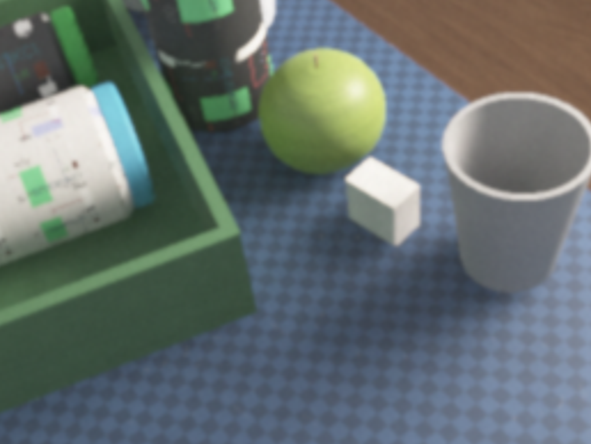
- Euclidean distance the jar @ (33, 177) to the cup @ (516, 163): 28.5 cm.
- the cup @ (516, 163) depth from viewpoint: 57.0 cm.
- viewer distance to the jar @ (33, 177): 56.2 cm.
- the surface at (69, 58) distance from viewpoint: 65.0 cm.
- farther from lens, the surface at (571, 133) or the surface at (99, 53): The surface at (99, 53).
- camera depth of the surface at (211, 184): 54.7 cm.
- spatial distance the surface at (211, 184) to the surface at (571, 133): 20.0 cm.
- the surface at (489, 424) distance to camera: 51.6 cm.
